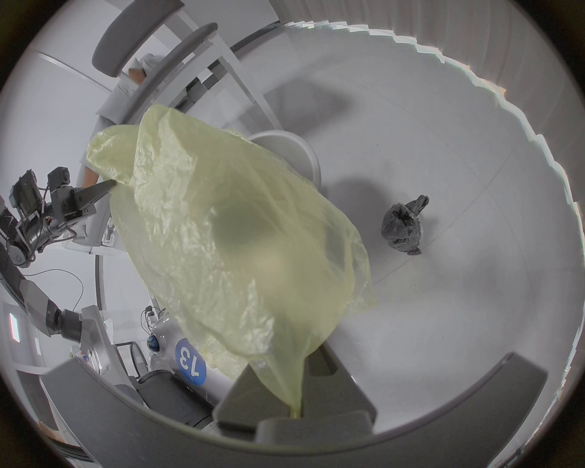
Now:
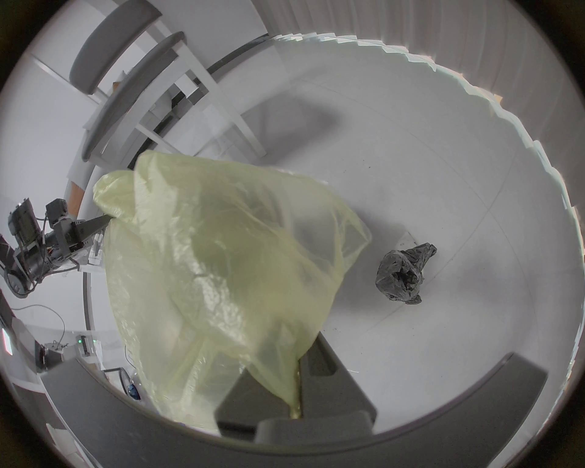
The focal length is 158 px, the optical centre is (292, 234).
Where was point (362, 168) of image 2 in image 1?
[370, 145]
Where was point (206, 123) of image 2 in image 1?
[223, 106]
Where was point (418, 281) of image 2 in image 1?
[416, 225]
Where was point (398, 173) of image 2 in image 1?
[402, 150]
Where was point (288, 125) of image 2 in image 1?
[304, 107]
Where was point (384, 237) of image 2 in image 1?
[389, 202]
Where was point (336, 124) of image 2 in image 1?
[347, 107]
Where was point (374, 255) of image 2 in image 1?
[380, 217]
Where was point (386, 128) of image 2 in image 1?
[393, 112]
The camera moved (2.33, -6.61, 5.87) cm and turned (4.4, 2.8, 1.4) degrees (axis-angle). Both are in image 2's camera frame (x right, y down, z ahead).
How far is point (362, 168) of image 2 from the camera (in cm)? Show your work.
Same point in image 1: (370, 145)
Lens distortion: too large to triangulate
Estimated depth ≈ 39.3 cm
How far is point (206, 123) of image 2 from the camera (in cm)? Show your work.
Same point in image 1: (223, 106)
Lens distortion: too large to triangulate
Estimated depth ≈ 76.9 cm
